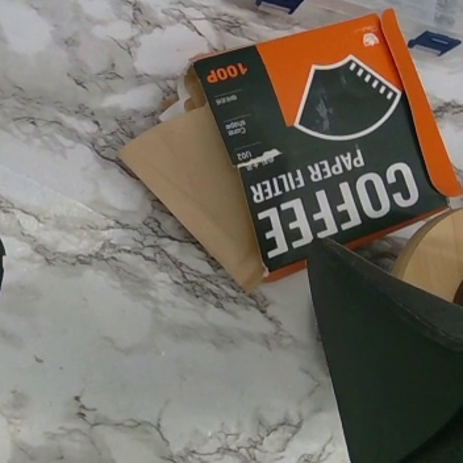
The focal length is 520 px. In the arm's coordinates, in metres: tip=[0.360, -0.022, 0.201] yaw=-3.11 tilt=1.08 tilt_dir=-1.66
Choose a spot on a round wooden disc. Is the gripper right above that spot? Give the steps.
Round wooden disc: pixel (461, 240)
Where the gripper would land: (106, 268)
Offset right in the image: about 0.169 m
Offset up in the image: about 0.011 m
Image right, in the arm's axes = (cos(yaw), sin(yaw)) = (cos(-3.11), sin(-3.11)) = (-1.000, -0.032)
Image up, in the arm's axes = (-sin(yaw), cos(yaw)) = (0.032, -1.000)
Move = offset right * image right + offset up * image up = 0.169 * (-1.000, -0.032) + 0.011 * (0.032, -1.000) = (-0.169, -0.016) m
Goal = tip + move = (0.360, -0.022) + (-0.169, -0.016) = (0.191, -0.038) m
Distance to move = sqrt((-0.169)^2 + (-0.016)^2) = 0.170 m
Lined up (within 0.02 m)? 0.170 >= 0.02, so no
